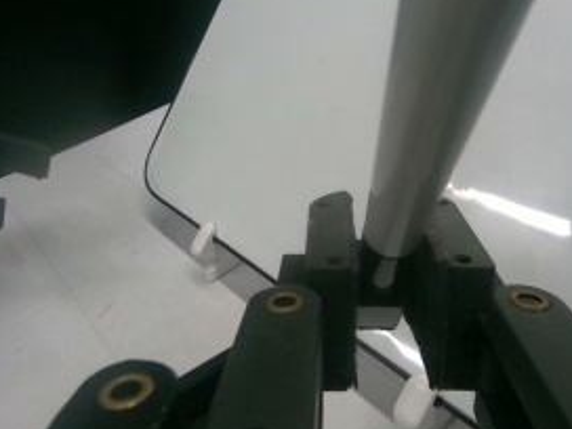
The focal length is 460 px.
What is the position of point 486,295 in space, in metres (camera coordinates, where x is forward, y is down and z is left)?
(0.073, 0.013, -0.033)

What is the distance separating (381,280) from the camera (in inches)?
3.67

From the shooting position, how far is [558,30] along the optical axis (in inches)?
7.10

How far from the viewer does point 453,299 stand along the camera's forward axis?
0.073 meters

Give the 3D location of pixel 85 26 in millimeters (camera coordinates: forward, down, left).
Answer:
(542, -215, 227)

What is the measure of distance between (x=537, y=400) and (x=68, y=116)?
1.957 feet

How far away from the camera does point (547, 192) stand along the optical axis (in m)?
0.166

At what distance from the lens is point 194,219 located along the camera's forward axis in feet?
1.029

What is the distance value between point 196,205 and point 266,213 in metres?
0.069

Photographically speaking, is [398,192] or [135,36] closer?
[398,192]

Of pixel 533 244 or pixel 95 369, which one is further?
pixel 95 369

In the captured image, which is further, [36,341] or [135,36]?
[135,36]

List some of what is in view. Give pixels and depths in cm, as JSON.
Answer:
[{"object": "grey marker", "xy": [438, 89], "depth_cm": 5.0}]

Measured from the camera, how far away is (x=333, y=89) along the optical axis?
10.26 inches

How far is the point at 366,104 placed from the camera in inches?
9.51

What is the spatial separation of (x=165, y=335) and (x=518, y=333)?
25.3 centimetres

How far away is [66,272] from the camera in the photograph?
0.357 meters

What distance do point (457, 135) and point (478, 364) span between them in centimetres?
4.2
